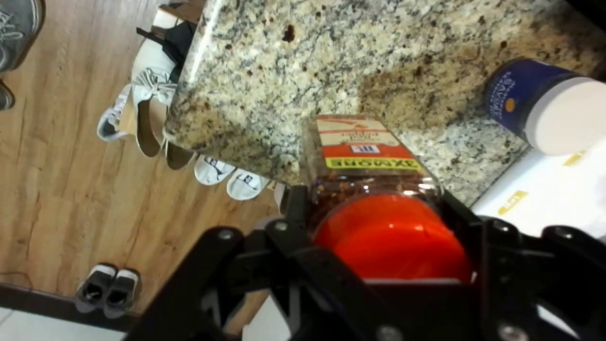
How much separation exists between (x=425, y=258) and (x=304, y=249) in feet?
0.136

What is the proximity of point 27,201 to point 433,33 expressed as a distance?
1625 millimetres

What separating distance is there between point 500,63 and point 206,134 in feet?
0.952

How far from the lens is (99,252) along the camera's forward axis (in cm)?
152.0

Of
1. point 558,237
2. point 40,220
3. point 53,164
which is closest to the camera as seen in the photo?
point 558,237

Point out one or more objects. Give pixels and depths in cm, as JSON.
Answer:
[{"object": "blue jar", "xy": [525, 95], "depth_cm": 28.7}]

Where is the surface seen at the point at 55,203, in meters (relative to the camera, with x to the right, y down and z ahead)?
(-0.994, 0.130, 1.384)

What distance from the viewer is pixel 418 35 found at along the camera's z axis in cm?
30.9

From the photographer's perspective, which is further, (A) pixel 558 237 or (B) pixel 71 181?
(B) pixel 71 181

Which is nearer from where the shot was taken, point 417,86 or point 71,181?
point 417,86

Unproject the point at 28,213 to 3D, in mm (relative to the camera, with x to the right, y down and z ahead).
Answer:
(-1113, 169, 1397)

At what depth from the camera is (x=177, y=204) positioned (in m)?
1.440

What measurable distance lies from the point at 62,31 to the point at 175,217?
0.771 meters

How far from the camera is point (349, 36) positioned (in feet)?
1.000

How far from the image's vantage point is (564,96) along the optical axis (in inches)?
10.38

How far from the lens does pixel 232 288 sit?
4.53 inches

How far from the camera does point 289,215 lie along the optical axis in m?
0.134

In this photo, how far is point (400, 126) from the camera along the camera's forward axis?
13.91 inches
